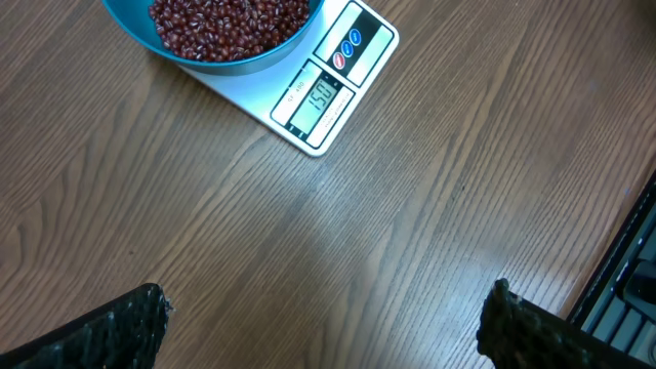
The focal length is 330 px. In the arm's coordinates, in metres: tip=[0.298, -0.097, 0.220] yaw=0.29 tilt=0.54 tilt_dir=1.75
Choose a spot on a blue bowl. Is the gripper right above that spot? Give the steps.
Blue bowl: pixel (233, 68)
Going straight down, the gripper lands at: (311, 239)
Offset right in the image ~ -0.060 m
Offset up in the image ~ 0.130 m
Image right, in the arm's axes = (cos(yaw), sin(yaw)) = (cos(0.29), sin(0.29)) = (0.958, 0.286)
Image up, in the arm's axes = (-sin(yaw), cos(yaw)) = (-0.286, 0.958)
Move = offset right * image right + offset up * image up = -0.060 * (0.958, 0.286) + 0.130 * (-0.286, 0.958) = (-0.095, 0.107) m
New position = tip + move = (0.298, -0.097) + (-0.095, 0.107) = (0.203, 0.010) m
Length of the move = sqrt((-0.095)**2 + 0.107**2) = 0.143 m
Lined up (within 0.02 m)? 0.143 >= 0.02, so no
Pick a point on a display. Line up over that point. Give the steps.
Display: pixel (320, 97)
Going straight down, the gripper lands at: (311, 239)
Offset right in the image ~ 0.007 m
Offset up in the image ~ 0.134 m
Image right, in the arm's axes = (cos(yaw), sin(yaw)) = (cos(0.29), sin(0.29)) = (0.958, 0.286)
Image up, in the arm's axes = (-sin(yaw), cos(yaw)) = (-0.286, 0.958)
Move = offset right * image right + offset up * image up = 0.007 * (0.958, 0.286) + 0.134 * (-0.286, 0.958) = (-0.032, 0.130) m
New position = tip + move = (0.298, -0.097) + (-0.032, 0.130) = (0.266, 0.033) m
Length of the move = sqrt((-0.032)**2 + 0.130**2) = 0.134 m
Already lined up (within 0.02 m)? 0.134 >= 0.02, so no
